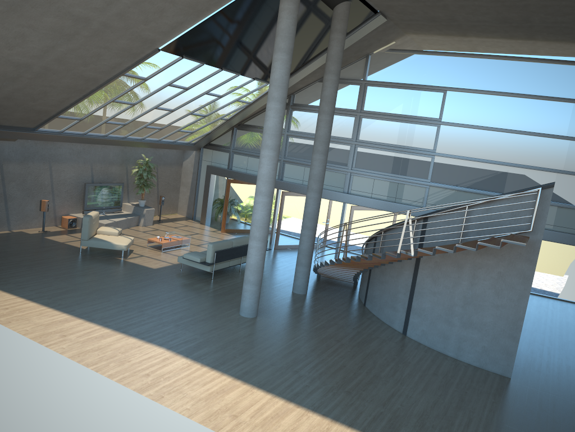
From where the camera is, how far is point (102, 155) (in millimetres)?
16678

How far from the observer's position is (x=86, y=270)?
11788 mm

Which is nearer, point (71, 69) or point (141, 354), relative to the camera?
point (141, 354)

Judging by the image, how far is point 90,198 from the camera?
1609cm

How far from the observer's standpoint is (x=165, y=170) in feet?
63.8

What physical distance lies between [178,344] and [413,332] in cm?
483

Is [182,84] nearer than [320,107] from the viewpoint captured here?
No

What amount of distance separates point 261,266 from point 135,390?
3.86 meters

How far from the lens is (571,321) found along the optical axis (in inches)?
522

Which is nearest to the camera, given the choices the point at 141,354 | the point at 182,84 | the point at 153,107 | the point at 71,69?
the point at 141,354

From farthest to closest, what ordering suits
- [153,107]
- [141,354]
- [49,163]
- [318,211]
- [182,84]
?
[49,163] > [153,107] > [182,84] > [318,211] > [141,354]

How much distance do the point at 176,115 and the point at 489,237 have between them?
10.0 meters

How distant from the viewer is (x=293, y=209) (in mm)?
16856

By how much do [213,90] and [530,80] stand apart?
8.68 m

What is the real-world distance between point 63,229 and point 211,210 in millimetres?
5655

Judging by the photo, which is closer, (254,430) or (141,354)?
(254,430)

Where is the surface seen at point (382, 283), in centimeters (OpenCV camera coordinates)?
(216, 154, 1131)

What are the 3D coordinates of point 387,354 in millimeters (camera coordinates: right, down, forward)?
(1885, 2617, 9416)

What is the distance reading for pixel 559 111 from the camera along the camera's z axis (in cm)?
1324

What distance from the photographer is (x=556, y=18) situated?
36.0 ft

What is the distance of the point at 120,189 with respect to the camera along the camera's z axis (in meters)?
17.1

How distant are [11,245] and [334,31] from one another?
9.77 m

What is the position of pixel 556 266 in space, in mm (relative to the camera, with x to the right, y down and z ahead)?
(11326, 2114, 20946)
